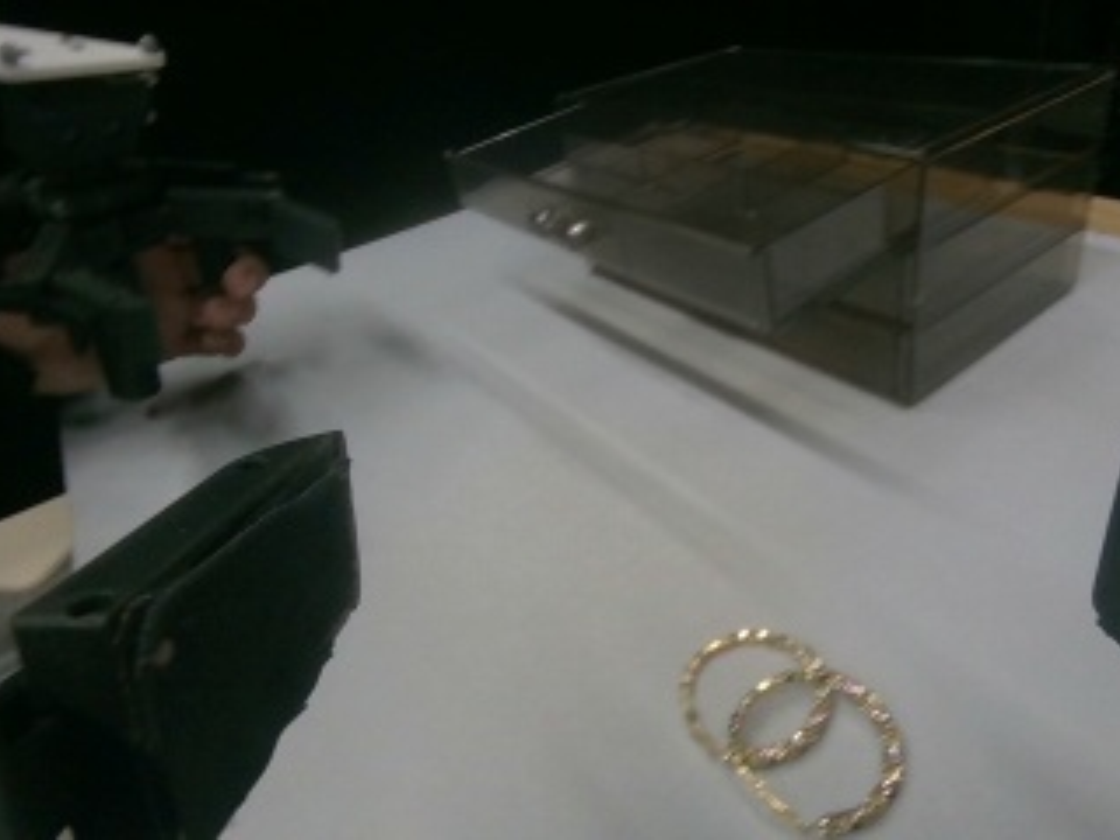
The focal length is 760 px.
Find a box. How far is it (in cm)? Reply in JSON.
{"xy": [890, 257], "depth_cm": 27.8}
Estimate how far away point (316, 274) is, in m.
0.543
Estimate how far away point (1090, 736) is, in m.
0.193
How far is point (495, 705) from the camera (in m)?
0.228
